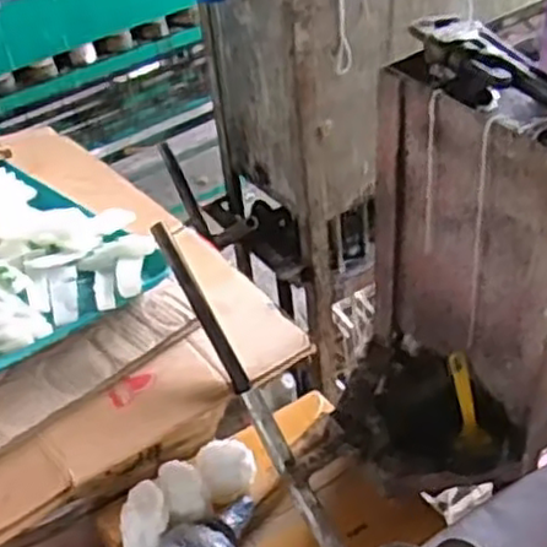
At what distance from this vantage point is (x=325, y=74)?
132.4 centimetres

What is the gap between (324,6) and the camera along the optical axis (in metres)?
1.269

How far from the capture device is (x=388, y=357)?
1.043 meters

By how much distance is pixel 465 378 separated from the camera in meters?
0.947

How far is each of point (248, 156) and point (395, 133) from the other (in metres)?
0.688

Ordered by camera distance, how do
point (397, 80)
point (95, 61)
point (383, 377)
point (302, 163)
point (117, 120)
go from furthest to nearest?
point (117, 120) → point (95, 61) → point (302, 163) → point (383, 377) → point (397, 80)

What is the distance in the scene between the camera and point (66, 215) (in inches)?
38.72

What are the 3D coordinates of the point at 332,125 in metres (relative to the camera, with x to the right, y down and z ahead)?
(0.098, -0.243, 1.380)

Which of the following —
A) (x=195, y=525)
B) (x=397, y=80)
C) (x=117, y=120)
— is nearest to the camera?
(x=397, y=80)

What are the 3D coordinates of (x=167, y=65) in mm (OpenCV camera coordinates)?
(-264, -518, 2115)

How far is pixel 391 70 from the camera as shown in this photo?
83.3 cm

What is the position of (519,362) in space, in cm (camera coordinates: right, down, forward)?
(25.8, 9.3, 86.8)

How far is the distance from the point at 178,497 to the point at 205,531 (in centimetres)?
5.0

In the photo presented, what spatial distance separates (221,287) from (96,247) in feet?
0.500

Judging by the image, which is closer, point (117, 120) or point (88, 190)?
point (88, 190)

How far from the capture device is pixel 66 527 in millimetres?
1007

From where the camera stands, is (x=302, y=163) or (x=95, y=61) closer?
(x=302, y=163)

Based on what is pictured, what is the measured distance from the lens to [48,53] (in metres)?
1.811

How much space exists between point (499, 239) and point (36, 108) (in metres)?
1.376

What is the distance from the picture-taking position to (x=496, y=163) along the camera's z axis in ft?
2.535

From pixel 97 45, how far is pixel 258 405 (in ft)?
4.026

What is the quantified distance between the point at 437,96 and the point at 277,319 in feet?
1.063

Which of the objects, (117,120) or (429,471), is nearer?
(429,471)
